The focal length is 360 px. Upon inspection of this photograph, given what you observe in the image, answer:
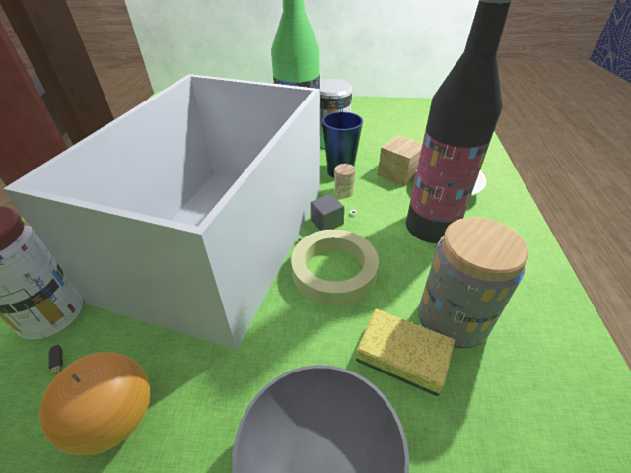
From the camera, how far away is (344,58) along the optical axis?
2.744 ft

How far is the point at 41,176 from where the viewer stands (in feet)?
1.130

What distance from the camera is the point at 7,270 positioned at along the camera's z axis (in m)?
0.335

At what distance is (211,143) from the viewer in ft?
1.943

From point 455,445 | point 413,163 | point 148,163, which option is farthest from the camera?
point 413,163

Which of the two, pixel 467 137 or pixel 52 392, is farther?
pixel 467 137

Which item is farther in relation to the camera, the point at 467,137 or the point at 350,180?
the point at 350,180

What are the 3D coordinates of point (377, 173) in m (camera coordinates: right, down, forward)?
(0.109, -0.110, 0.637)

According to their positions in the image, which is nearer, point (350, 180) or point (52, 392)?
point (52, 392)

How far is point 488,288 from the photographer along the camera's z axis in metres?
0.316

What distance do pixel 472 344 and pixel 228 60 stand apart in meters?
0.811

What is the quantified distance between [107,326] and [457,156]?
1.460 ft

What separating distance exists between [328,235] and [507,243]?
223 mm

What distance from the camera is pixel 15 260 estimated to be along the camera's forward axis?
0.337m

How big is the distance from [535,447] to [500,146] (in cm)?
55.4

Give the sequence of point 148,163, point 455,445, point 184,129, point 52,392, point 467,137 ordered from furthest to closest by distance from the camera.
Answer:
1. point 184,129
2. point 148,163
3. point 467,137
4. point 455,445
5. point 52,392

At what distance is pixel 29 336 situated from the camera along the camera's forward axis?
392 millimetres

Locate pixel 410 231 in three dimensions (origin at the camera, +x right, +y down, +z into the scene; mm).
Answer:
(137, -8, 522)

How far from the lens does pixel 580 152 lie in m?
2.228

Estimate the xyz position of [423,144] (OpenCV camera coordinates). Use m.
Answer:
(0.133, -0.113, 0.445)

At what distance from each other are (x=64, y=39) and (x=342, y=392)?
2.590 m

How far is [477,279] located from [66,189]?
1.348ft

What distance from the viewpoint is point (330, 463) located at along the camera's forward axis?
0.308 m
